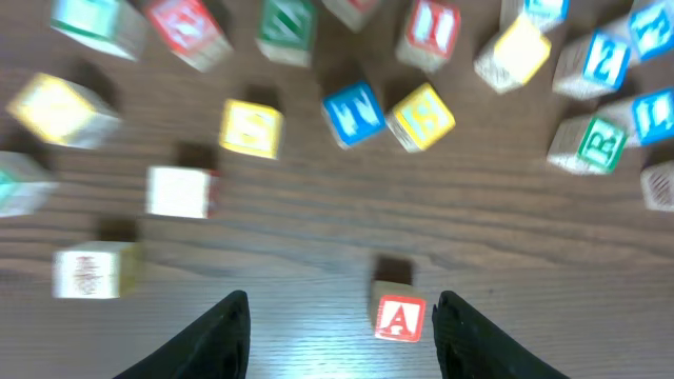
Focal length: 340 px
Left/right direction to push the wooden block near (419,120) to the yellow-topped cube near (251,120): left.
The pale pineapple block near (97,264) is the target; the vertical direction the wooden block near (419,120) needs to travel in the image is down.
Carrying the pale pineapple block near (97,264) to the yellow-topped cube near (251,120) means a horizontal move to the right in the frame.
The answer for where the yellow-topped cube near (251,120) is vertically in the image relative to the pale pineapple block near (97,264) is up.
